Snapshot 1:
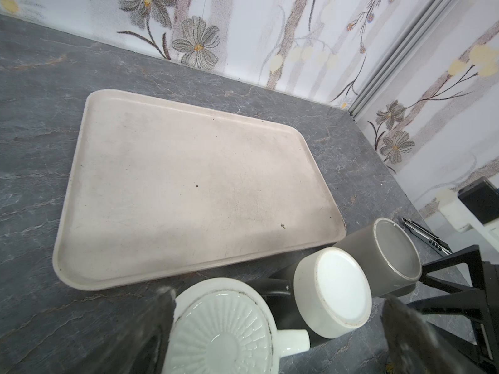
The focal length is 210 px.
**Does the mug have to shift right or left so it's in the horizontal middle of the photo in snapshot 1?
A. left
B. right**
A

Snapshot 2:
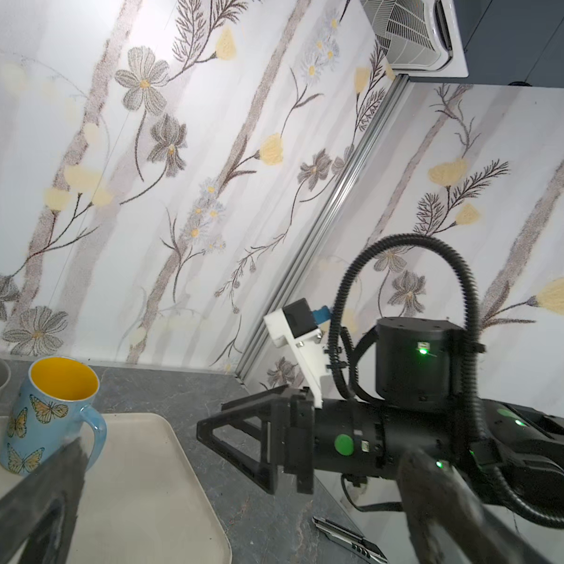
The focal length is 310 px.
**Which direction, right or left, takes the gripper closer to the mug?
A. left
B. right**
A

